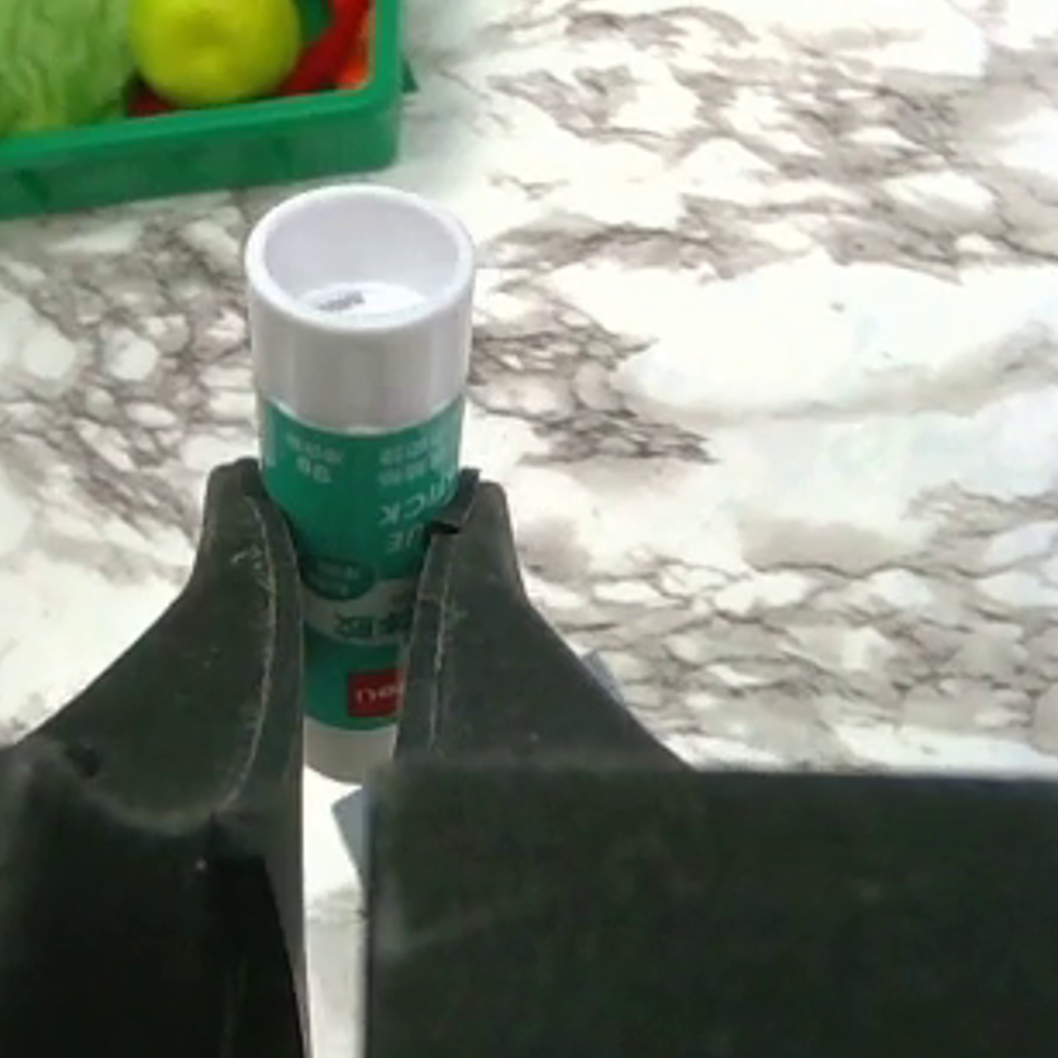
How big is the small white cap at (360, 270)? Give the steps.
Real span ≈ 2.1 cm
Edges: (360, 184), (360, 429)
Apparent span = 429 - 184 = 245 px
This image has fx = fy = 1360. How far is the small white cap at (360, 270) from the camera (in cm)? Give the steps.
Depth = focal length · real span / apparent span = 1360 · 2.1 / 245 = 11.7 cm
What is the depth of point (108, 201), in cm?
65.1
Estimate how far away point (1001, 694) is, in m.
0.446
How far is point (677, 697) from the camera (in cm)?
8.8
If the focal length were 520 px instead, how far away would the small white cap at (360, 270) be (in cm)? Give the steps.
Depth = focal length · real span / apparent span = 520 · 2.1 / 245 = 4.5 cm
